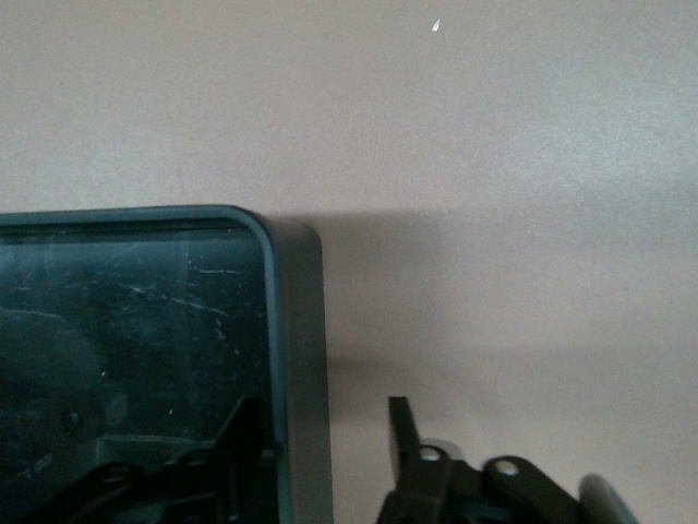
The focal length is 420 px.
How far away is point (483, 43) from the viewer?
189 millimetres

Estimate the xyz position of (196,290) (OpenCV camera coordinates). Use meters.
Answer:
(-0.075, 0.013, 0.204)

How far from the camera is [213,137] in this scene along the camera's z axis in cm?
21.1

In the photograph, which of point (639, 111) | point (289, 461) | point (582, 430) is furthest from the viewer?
point (582, 430)

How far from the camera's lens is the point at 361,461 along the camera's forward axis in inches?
8.75

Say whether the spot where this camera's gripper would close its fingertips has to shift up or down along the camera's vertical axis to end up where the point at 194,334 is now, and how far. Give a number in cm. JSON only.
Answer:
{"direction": "up", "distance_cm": 2.5}

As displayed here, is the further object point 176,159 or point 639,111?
point 176,159

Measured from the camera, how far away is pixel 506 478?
101mm

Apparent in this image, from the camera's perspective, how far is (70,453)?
0.218m

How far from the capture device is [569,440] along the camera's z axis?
0.207 metres

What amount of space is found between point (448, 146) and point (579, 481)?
0.572 ft

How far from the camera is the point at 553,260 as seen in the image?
19.7 cm

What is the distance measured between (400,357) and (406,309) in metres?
0.025

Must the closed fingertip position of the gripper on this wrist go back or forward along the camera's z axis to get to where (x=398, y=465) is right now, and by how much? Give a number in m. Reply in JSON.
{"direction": "back", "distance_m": 0.041}

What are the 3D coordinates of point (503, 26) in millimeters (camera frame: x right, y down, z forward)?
(68, -106, 187)

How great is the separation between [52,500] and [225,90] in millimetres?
179

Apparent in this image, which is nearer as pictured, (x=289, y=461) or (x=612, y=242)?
(x=289, y=461)

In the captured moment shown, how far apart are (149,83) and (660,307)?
0.885 ft

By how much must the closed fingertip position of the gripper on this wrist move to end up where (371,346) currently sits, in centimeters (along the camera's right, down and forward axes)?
(2.1, -1.8, 5.0)

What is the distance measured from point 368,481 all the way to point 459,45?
22.2 cm

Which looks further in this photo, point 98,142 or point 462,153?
point 98,142

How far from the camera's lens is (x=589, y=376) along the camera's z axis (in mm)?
202

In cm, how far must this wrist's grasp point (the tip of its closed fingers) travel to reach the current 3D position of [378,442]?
7.0

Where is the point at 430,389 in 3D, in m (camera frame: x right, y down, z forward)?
(0.040, 0.063, 0.213)

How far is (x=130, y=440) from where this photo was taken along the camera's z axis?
21.4 cm

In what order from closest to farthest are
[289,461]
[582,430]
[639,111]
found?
[289,461] → [639,111] → [582,430]

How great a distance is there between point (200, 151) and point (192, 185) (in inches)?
0.69
